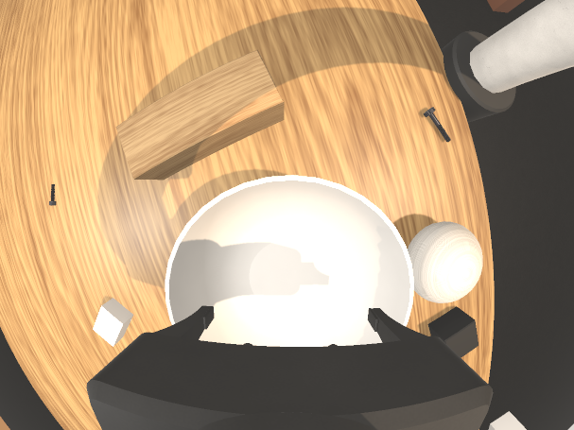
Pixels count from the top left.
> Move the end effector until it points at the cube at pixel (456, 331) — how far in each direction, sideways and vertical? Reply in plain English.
The end effector points straight at the cube at pixel (456, 331) after shifting 152 mm to the right and 47 mm down.
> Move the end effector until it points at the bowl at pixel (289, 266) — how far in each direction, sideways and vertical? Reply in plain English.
The end effector points straight at the bowl at pixel (289, 266) after shifting 1 mm to the left and 19 mm up.
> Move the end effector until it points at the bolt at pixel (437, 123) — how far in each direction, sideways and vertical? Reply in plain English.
The end effector points straight at the bolt at pixel (437, 123) after shifting 130 mm to the right and 142 mm up.
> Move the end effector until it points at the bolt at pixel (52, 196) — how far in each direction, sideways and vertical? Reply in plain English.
The end effector points straight at the bolt at pixel (52, 196) after shifting 254 mm to the left and 78 mm up.
